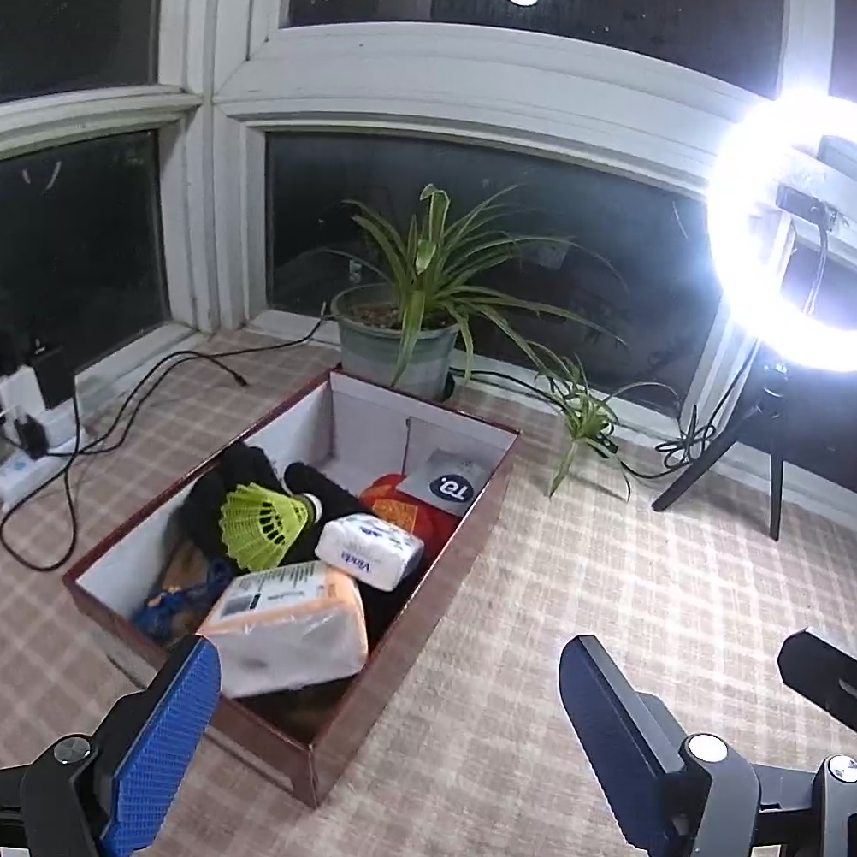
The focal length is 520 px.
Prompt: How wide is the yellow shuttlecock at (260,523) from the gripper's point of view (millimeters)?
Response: roughly 56 millimeters

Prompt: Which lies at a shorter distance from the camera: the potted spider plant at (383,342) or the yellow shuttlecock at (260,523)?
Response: I'd say the yellow shuttlecock.

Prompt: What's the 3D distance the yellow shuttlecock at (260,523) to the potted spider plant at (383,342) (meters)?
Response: Around 0.258 meters.

